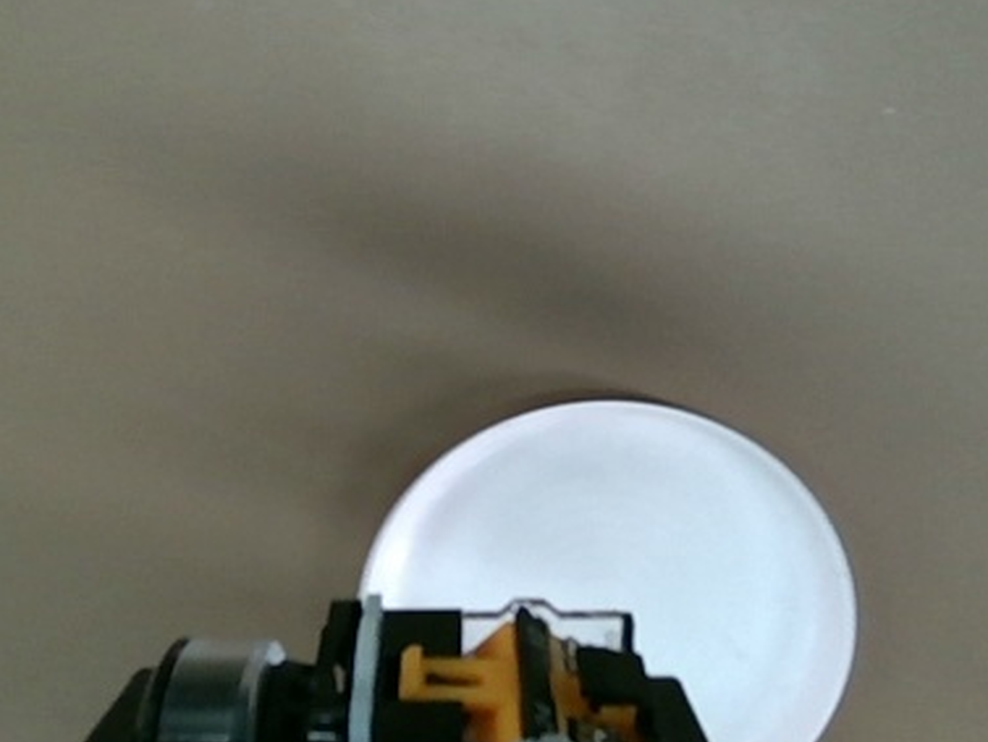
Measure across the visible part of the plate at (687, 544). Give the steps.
Real span: about 17.3 cm
Edges: (438, 459), (850, 665)
Span in pixels = sqrt((850 - 438)^2 + (665 - 459)^2) = 461 px
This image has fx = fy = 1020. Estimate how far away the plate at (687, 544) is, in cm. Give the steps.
Distance = focal length * real span / span in pixels = 1020 * 17.3 / 461 = 38.3 cm
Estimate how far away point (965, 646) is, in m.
0.39
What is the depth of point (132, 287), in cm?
38.1
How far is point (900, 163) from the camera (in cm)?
35.2
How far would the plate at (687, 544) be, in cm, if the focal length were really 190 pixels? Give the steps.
Distance = focal length * real span / span in pixels = 190 * 17.3 / 461 = 7.1 cm
